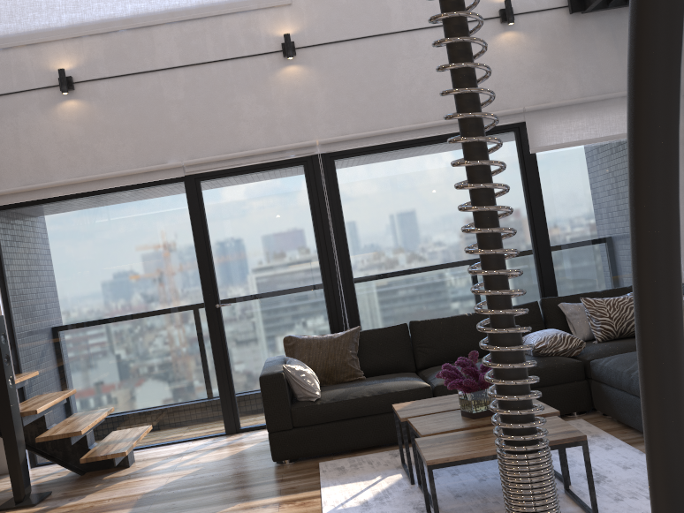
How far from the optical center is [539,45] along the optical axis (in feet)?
20.2

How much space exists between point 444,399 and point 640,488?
1.17m

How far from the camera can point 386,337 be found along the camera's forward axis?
18.4ft

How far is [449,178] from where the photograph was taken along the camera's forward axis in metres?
6.21

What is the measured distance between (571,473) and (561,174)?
10.0 feet

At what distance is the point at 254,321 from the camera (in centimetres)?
612

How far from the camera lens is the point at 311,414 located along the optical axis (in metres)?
4.82

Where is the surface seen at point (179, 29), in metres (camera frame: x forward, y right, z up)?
(6.04, -1.24, 1.74)

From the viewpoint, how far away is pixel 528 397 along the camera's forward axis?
1.13 feet

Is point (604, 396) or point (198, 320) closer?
point (604, 396)

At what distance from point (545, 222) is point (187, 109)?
2922mm

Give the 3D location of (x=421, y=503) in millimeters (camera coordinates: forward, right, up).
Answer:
(3677, 378, -1169)

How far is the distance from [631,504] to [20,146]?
4930mm

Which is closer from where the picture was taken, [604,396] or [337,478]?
[337,478]

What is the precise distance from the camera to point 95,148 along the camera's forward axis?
5998 mm

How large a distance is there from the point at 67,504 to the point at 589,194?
14.5 feet

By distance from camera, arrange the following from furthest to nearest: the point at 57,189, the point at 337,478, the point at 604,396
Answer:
the point at 57,189 → the point at 604,396 → the point at 337,478

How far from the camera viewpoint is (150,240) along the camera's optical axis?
19.9 ft

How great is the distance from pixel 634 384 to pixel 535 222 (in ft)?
7.25

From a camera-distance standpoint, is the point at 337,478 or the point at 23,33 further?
the point at 23,33

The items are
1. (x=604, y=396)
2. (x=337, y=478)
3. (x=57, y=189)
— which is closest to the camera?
(x=337, y=478)

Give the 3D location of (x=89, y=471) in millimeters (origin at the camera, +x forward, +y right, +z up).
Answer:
(5510, -1801, -1533)

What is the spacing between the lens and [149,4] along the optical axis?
6019 mm
